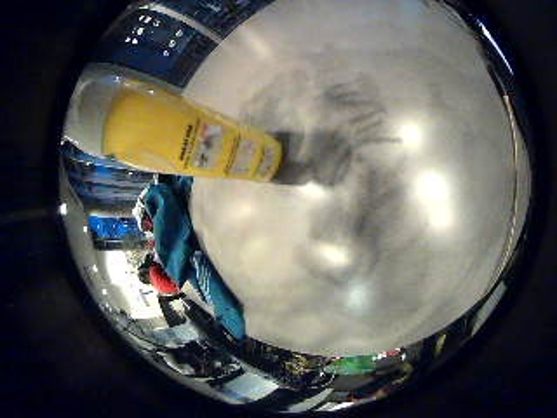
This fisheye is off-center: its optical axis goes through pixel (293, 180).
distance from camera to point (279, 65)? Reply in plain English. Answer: It's about 16.3 cm away.
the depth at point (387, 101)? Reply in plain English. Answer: I'd estimate 9.8 cm.
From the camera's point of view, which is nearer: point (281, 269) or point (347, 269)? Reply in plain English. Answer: The nearer one is point (347, 269).
